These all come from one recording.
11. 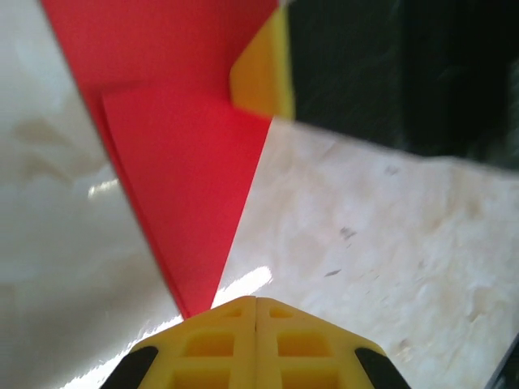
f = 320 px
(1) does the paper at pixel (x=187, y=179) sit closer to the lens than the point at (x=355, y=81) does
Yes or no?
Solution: no
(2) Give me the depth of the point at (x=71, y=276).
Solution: 10.0 cm
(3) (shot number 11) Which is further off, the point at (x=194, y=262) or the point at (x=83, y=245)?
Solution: the point at (x=194, y=262)
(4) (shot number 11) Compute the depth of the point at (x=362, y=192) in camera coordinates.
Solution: 17.8 cm
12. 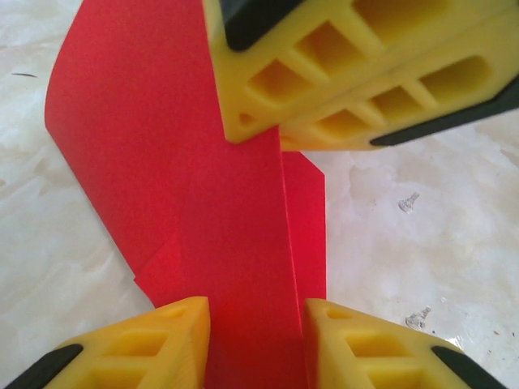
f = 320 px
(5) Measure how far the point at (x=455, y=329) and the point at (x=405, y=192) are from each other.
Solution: 6.2 cm
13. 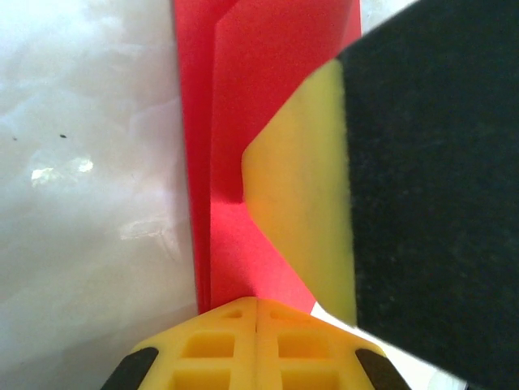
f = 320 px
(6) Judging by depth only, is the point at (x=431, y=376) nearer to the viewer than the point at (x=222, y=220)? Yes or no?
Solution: no
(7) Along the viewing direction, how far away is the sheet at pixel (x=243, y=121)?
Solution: 9.1 cm
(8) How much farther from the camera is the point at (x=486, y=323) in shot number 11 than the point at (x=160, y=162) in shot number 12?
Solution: 17.3 cm
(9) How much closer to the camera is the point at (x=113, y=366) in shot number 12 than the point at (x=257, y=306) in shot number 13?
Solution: 2.6 cm
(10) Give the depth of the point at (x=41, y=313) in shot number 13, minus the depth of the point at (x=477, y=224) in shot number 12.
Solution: -8.8 cm
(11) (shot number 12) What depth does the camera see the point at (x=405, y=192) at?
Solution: 15.4 cm
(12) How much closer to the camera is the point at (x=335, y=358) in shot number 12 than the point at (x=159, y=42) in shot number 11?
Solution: 5.4 cm
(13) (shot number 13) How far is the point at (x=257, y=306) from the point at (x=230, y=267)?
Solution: 1.4 cm
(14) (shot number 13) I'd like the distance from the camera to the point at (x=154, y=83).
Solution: 7.4 cm
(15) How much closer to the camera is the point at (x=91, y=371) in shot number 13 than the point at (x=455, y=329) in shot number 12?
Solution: 5.5 cm
